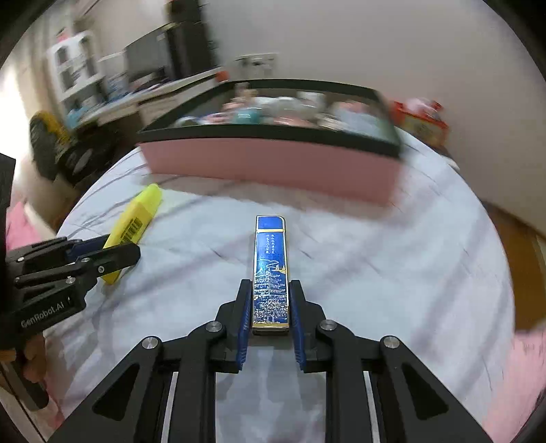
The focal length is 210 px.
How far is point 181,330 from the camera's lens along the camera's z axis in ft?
0.345

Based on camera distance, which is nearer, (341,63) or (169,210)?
(169,210)

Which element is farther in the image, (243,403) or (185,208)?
(185,208)

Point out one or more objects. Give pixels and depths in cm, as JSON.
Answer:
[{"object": "red toy box", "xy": [420, 122], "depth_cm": 83.2}]

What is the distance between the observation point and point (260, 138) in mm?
162

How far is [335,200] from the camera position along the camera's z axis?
0.171 metres

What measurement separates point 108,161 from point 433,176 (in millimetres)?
2009

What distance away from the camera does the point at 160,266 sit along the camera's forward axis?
13.6cm

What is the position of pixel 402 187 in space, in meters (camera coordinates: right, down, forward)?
(0.127, -0.035, 0.178)

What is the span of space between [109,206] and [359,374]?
0.870ft

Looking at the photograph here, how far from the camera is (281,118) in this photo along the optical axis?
0.193 m

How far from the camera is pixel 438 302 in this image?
0.326ft

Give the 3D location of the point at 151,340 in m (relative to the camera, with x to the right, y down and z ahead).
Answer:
(-0.044, 0.042, 0.058)

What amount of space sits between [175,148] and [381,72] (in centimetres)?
127.0

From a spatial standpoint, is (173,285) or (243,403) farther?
(173,285)

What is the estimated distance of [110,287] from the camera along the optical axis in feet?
0.401

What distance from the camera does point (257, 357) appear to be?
0.310 feet

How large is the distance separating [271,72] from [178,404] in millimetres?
1441
